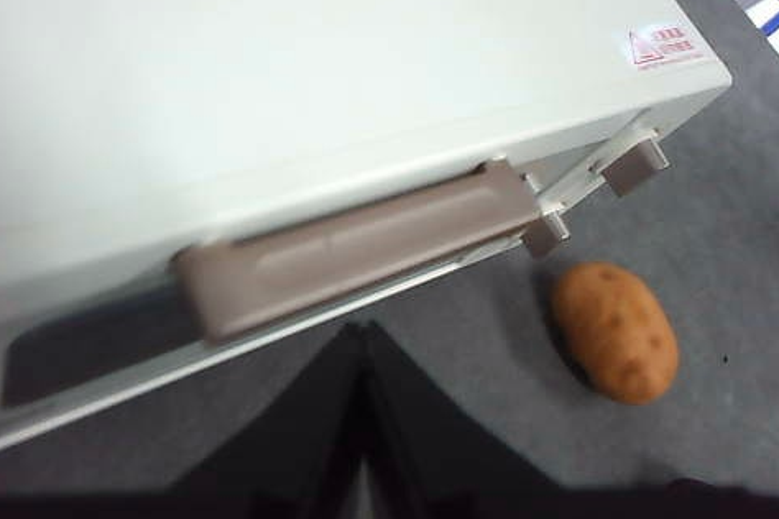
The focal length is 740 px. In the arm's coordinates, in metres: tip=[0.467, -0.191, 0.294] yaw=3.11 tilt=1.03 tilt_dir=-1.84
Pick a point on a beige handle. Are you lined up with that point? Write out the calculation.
Beige handle: at (349, 250)
Spot straight below the gripper: (256, 483)
Error right in the picture ≈ 0.027 m
Error up in the picture ≈ 0.075 m
Picture right, in the arm's axes = (cos(yaw), sin(yaw)) = (cos(3.11), sin(3.11)) = (-1.000, 0.032)
Picture up, in the arm's axes = (-sin(yaw), cos(yaw)) = (-0.032, -1.000)
Move = error right × picture right + error up × picture up = 0.027 × (-1.000, 0.032) + 0.075 × (-0.032, -1.000) = (-0.029, -0.074) m
Target = tip + move = (0.467, -0.191) + (-0.029, -0.074) = (0.438, -0.265) m
Distance to move = √((-0.029)² + (-0.074)²) = 0.079 m
Lined up (within 0.02 m)? 0.079 ≥ 0.02, so no
